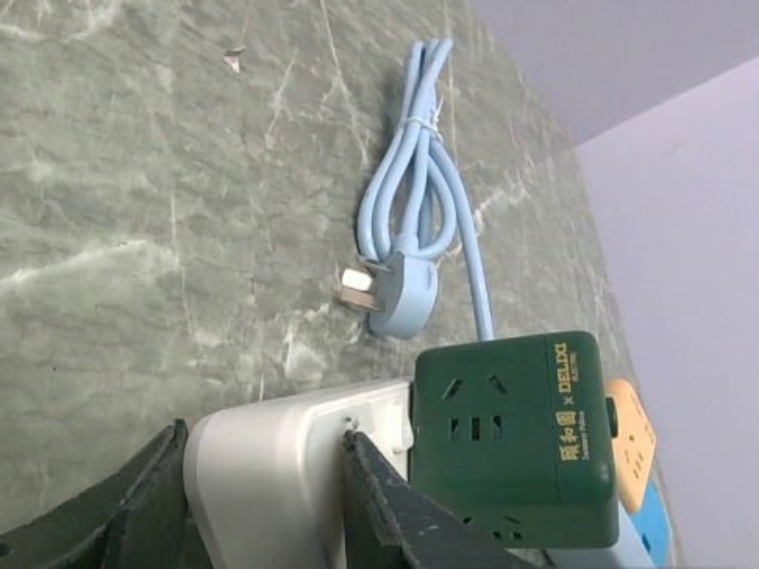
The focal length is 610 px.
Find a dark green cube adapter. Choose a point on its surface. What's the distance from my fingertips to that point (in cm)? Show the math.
Where the fingertips would meet: pixel (268, 442), depth ≈ 14.9 cm
Dark green cube adapter: pixel (516, 427), depth ≈ 17.4 cm
Ahead = object depth - fingertip depth = 17.4 - 14.9 = 2.5 cm
Right of the fingertips ≈ 7.0 cm
Down from the fingertips ≈ -0.1 cm
Distance = sqrt(ahead^2 + right^2 + down^2) = sqrt(2.5^2 + 7.0^2 + (-0.1)^2) = 7.4 cm
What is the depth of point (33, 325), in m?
0.156
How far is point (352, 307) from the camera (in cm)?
27.0
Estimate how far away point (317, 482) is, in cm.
13.4
